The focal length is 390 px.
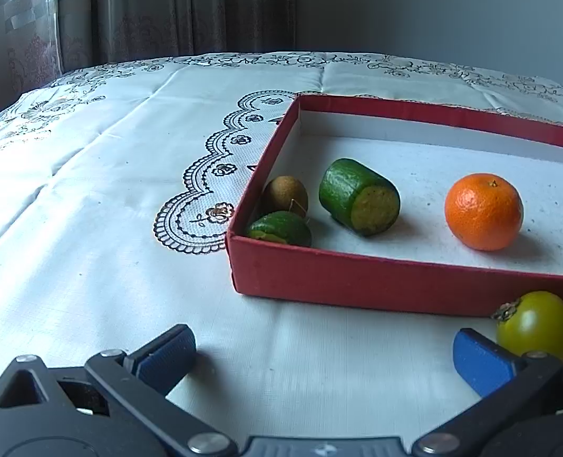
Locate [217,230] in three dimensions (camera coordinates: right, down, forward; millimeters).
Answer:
(-36, 1, 221)

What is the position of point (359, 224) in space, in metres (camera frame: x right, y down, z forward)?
(0.040, -0.002, 0.200)

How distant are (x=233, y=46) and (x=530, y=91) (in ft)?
2.95

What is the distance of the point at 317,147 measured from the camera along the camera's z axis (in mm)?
295

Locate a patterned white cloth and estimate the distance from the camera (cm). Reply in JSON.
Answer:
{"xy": [72, 217], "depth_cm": 23.6}

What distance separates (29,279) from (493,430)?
0.738 ft

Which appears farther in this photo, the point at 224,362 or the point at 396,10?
the point at 396,10

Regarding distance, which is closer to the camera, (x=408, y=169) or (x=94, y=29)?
(x=408, y=169)

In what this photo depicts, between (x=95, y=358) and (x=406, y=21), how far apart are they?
124.5cm

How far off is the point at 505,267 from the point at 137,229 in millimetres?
209

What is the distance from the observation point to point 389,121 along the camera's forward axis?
297mm

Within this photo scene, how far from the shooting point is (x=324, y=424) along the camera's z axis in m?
0.13

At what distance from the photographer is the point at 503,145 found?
0.28 meters

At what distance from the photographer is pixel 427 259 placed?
0.19 m

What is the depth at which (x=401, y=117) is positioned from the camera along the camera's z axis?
0.963ft

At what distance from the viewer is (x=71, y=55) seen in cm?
64.6

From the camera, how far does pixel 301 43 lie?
1.26 m

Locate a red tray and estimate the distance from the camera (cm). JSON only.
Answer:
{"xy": [441, 288], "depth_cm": 14.8}

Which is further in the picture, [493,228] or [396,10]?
[396,10]
